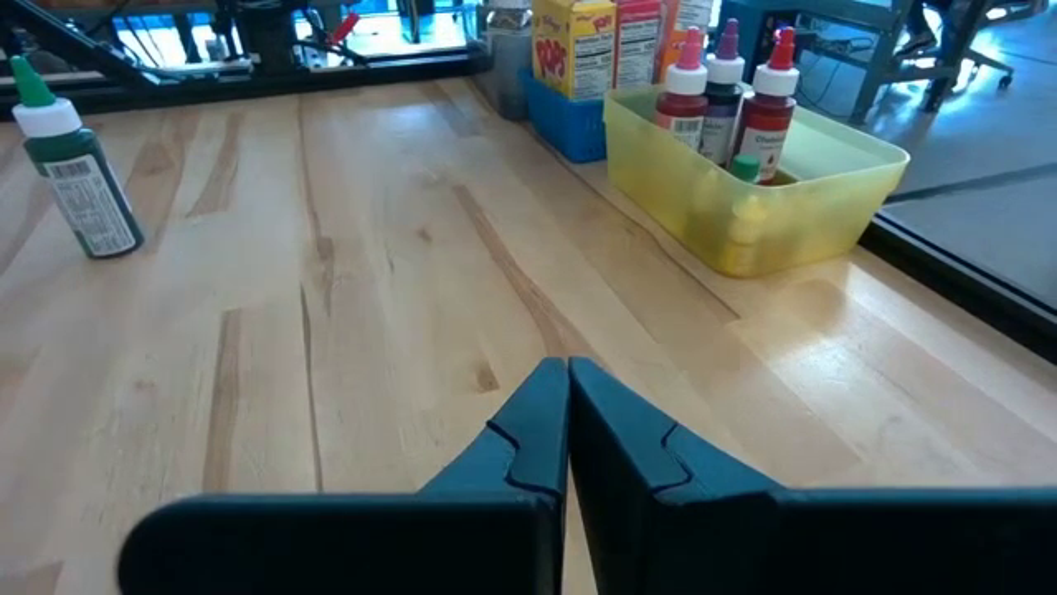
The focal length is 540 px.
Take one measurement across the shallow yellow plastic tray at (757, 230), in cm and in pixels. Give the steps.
True size ≈ 18.5 cm
Edges: (609, 170), (879, 207)
Size in pixels = √((879 - 609)² + (207 - 170)²) = 273 px
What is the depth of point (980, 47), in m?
3.388
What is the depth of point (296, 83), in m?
0.622
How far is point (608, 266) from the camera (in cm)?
34.6
